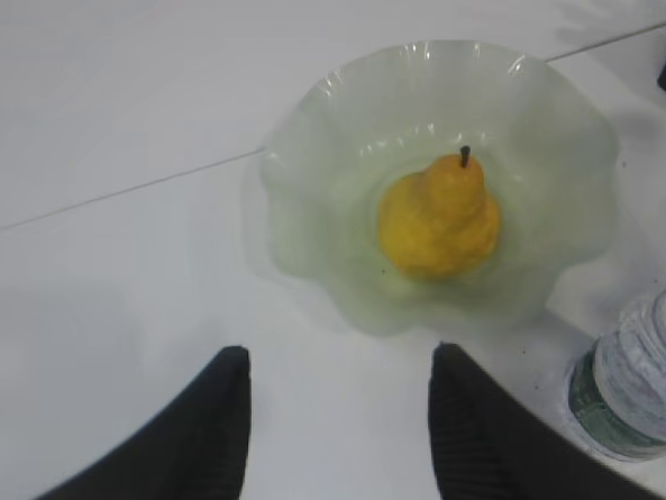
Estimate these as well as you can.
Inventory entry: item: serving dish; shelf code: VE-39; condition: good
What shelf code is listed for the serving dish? The shelf code listed for the serving dish is VE-39.
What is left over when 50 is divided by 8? Dividing 50 by 8 leaves a remainder of 2.
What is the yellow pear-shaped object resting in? A pale green wavy-edged dish
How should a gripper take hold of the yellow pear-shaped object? Gently, around its sides
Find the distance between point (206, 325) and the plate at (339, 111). 7.1 inches
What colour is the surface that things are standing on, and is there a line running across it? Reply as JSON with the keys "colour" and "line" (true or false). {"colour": "white", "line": true}
